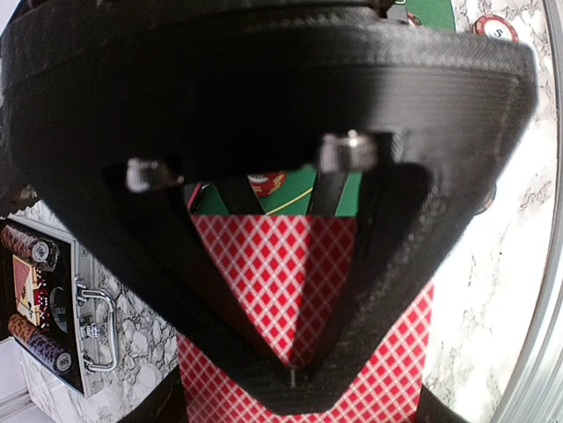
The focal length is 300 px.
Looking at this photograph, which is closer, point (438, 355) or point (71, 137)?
point (71, 137)

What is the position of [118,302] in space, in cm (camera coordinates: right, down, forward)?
(-18.3, 9.2, 27.8)

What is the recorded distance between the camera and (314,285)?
60 millimetres

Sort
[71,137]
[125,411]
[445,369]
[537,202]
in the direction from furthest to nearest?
[125,411], [445,369], [537,202], [71,137]

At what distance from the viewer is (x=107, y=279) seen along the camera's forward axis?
0.924 feet

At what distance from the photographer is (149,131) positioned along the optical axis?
2.7cm

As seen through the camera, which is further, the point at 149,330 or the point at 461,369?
the point at 149,330

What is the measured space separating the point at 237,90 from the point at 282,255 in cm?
4.1

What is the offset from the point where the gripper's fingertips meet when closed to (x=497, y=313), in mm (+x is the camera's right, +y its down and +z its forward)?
(169, 24, 97)

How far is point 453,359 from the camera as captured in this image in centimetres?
20.0

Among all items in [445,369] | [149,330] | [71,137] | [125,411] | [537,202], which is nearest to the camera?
[71,137]

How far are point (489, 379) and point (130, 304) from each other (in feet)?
1.162

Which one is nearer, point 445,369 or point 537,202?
point 537,202

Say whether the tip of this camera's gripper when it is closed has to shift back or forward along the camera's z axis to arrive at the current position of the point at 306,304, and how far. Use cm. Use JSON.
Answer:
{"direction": "back", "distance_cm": 3.3}

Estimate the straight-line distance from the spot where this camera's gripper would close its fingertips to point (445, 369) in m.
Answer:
0.185

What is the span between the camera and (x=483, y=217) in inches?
7.60

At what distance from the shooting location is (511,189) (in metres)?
0.186

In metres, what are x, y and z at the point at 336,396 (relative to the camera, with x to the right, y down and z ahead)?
(0.011, 0.040, 0.057)

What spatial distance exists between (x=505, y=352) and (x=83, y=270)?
42.0cm

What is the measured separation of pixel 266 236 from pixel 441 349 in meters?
0.215

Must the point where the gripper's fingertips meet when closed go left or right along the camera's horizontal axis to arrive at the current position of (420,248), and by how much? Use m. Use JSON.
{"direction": "right", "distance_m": 0.017}

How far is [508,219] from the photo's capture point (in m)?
0.187

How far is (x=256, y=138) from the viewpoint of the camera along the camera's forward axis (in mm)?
29

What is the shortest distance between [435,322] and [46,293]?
0.444 meters

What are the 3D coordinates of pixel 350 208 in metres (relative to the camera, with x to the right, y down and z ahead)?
(0.047, -0.007, 0.216)

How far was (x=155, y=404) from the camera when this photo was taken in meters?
0.060

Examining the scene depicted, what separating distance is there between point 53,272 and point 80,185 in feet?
1.262
